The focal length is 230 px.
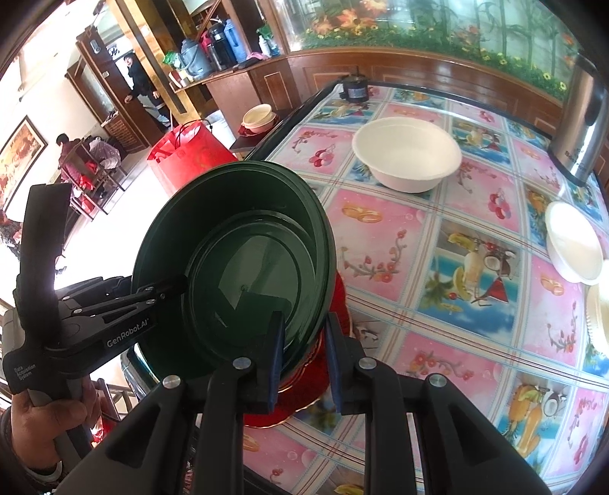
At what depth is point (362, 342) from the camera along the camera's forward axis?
0.212 metres

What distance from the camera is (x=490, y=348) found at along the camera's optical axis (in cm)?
16.8

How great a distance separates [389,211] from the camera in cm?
27.6

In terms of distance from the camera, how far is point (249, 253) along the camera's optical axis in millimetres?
191

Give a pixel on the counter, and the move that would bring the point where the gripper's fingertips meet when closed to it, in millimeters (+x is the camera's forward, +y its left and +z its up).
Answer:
[457,267], offset (91, -171, 26)

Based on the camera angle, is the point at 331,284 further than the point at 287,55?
No

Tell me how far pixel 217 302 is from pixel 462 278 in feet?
0.817

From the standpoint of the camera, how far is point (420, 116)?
36.6cm

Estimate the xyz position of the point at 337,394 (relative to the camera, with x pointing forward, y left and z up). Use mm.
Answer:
(68, -12, -46)

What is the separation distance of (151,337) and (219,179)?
0.455 ft

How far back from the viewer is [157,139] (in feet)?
9.040

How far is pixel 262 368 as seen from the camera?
0.077 metres

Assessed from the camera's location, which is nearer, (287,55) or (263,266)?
(263,266)

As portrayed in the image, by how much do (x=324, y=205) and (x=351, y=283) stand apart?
0.117 metres

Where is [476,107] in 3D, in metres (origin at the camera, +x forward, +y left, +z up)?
(0.349, -0.408, 0.352)

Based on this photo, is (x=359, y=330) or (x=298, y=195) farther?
(x=359, y=330)

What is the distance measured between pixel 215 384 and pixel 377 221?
25.6 cm

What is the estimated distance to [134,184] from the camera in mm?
2191
